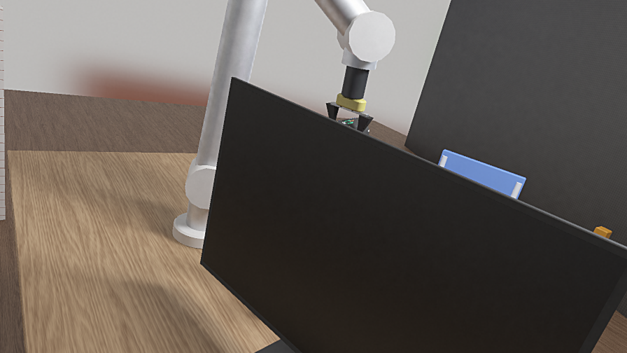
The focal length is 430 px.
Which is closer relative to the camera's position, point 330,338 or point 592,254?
point 592,254

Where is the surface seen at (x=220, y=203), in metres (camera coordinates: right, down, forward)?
(-0.172, 0.050, 0.796)

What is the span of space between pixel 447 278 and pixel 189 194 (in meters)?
0.674

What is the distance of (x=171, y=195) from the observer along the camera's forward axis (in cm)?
128.2

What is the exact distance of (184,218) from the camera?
43.41 inches

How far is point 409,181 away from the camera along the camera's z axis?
0.527 metres

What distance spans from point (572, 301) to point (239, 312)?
62.8cm

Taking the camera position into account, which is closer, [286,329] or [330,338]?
[330,338]

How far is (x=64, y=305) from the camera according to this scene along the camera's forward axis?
78.2cm

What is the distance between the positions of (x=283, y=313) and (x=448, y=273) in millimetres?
311

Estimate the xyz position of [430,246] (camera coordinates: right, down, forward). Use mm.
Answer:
(141, 84, 517)

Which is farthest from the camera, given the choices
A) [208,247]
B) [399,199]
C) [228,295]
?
[228,295]

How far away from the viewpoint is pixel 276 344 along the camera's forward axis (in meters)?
0.801

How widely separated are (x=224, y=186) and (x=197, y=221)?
12.35 inches

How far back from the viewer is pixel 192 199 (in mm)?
1011

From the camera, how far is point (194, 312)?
84.3 centimetres

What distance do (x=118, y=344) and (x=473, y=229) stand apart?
0.609 meters

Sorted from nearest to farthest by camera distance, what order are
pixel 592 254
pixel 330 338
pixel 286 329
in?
pixel 592 254
pixel 330 338
pixel 286 329

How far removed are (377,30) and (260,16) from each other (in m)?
0.253

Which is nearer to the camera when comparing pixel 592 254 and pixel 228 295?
pixel 592 254

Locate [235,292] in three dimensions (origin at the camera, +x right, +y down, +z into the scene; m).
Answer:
(-0.144, 0.214, 0.794)

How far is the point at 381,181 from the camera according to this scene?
0.555 metres

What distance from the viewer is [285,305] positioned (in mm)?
703
